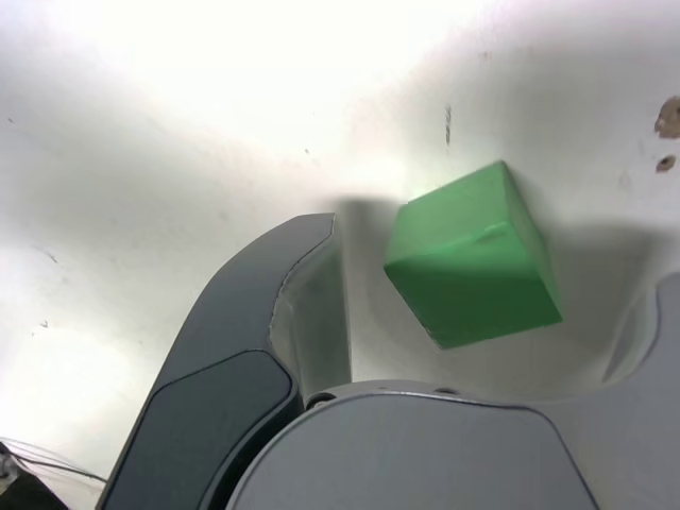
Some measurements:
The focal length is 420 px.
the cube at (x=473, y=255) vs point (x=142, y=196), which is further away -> Point (x=142, y=196) is farther.
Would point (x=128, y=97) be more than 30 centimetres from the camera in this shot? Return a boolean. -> false
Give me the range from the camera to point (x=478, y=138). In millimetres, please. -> Roughly 137 millimetres.
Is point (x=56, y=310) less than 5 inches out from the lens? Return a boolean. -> false
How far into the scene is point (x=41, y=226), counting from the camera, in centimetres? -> The camera is 22.4 centimetres from point (x=41, y=226).
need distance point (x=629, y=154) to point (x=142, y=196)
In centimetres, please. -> It's about 19.1 centimetres.
